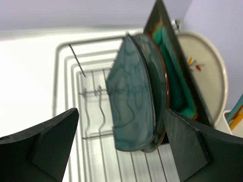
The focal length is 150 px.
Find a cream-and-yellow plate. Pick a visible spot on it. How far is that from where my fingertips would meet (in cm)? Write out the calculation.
Where the fingertips would meet: at (120, 111), depth ≈ 14.9 cm
Cream-and-yellow plate: at (207, 74), depth ≈ 22.8 cm
Ahead = object depth − fingertip depth = 22.8 − 14.9 = 7.9 cm
Right of the fingertips ≈ 13.3 cm
Down from the fingertips ≈ -4.6 cm
Total distance = √(ahead² + right² + down²) = √(7.9² + 13.3² + (-4.6)²) = 16.1 cm
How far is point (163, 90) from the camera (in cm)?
17.8
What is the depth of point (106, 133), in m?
0.354
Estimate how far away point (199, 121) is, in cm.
17.3
